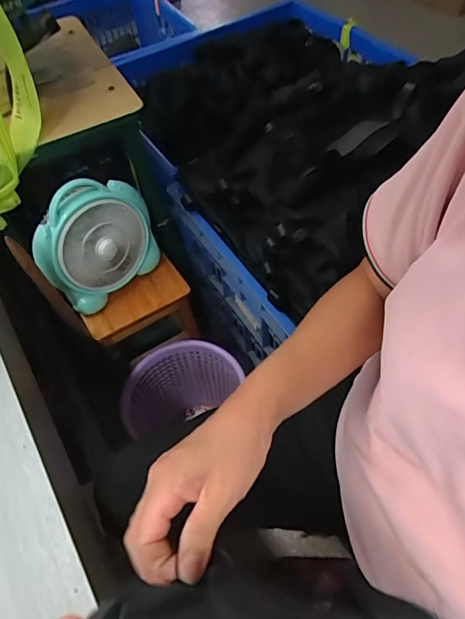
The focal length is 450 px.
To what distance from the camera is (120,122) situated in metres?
0.802

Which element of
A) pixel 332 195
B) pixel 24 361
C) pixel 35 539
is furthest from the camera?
pixel 332 195

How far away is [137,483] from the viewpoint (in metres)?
0.543

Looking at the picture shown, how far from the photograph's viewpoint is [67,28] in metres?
0.961

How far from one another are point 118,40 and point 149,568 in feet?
7.209

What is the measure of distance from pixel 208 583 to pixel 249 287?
64.6 centimetres

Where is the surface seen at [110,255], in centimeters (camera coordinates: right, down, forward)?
(-23.8, -10.4, 88.2)

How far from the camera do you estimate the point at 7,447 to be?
0.474 m

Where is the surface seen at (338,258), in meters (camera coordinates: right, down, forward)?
(0.164, -0.079, 0.698)

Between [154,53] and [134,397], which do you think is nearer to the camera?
[134,397]

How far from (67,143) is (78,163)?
0.771m

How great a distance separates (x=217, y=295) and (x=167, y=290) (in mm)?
259

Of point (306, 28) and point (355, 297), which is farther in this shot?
point (306, 28)

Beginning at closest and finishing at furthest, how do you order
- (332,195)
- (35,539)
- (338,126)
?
(35,539) < (332,195) < (338,126)

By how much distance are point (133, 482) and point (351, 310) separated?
335 mm

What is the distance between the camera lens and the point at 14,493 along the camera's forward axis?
1.458 ft

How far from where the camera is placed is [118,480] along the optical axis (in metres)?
0.539

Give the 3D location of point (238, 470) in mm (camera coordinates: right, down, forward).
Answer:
(4, 110, 308)

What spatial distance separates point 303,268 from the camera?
763mm

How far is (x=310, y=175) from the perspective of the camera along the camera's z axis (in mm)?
814

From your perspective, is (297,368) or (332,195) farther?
(332,195)

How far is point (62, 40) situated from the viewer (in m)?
0.912

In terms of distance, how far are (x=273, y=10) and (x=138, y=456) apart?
63.43 inches
